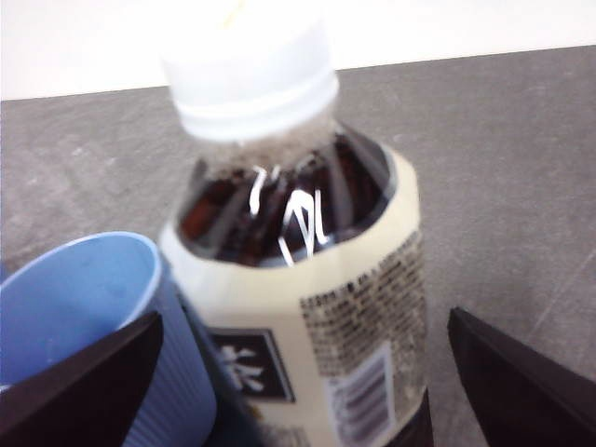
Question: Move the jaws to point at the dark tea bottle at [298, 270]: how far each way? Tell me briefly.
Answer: 0.002 metres to the left and 0.034 metres up should do it.

